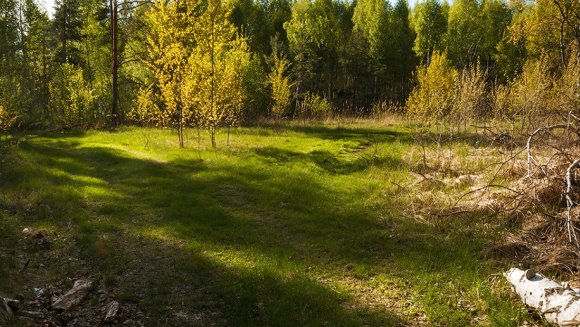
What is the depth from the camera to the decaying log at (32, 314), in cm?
390.8
